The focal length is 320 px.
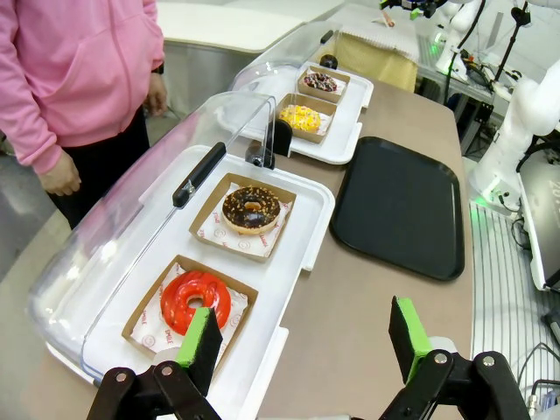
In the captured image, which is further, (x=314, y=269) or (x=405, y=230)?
(x=405, y=230)

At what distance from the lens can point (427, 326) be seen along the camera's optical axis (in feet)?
1.44

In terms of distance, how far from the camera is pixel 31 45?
0.40 metres

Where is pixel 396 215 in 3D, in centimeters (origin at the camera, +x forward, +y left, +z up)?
(58.5, -22.5, -0.2)

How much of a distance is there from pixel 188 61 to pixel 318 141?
1006 millimetres

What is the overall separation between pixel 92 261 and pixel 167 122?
1721 millimetres

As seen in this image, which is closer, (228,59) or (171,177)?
(171,177)

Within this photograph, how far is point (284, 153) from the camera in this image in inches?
25.36

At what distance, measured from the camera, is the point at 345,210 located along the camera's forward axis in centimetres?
57.5

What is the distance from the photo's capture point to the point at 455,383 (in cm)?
8.3

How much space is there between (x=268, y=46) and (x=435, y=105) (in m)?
0.63

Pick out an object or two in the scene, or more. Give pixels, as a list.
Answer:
- red donut (194, 300)
- lid (115, 237)

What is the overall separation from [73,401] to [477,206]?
1.06 m

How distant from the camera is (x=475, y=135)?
183.3 cm

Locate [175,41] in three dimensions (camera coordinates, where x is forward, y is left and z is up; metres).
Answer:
(1.074, 0.411, 0.681)

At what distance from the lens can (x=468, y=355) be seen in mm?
409

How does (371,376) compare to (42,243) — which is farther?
(42,243)

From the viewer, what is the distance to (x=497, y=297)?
637 millimetres
